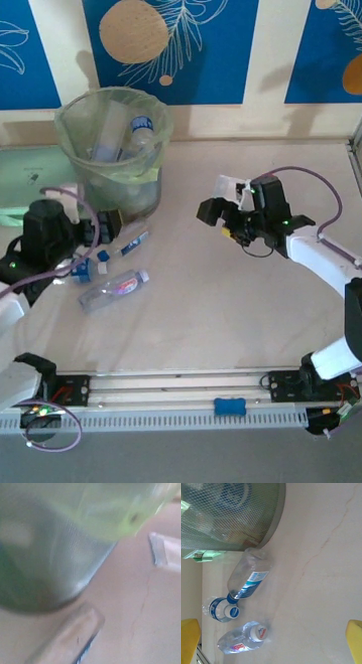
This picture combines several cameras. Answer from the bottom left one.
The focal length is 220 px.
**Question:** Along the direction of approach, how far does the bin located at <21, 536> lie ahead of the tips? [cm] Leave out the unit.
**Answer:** 11.2

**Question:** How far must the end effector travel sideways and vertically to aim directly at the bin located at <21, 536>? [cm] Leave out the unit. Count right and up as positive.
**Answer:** -6.1, 0.6

